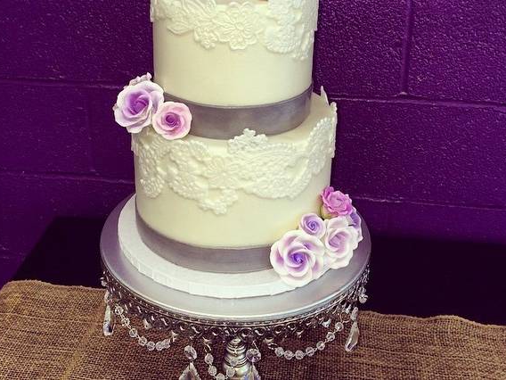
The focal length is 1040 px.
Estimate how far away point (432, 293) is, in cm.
168.2
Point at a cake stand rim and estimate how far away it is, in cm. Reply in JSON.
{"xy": [225, 306], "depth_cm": 132.8}
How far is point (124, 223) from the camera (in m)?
1.50
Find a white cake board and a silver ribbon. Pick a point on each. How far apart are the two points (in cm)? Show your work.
White cake board: at (212, 279), depth ≈ 136.1 cm
Silver ribbon: at (247, 116), depth ≈ 132.3 cm
Difference in the image plane ≈ 21.5 cm
Depth difference = 136.1 - 132.3 = 3.8 cm
Total distance = √(difference in the image plane² + depth difference²) = √(21.5² + 3.8²) = 21.8 cm
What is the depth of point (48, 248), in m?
1.81
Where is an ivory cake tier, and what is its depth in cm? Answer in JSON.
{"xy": [235, 182], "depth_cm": 133.2}
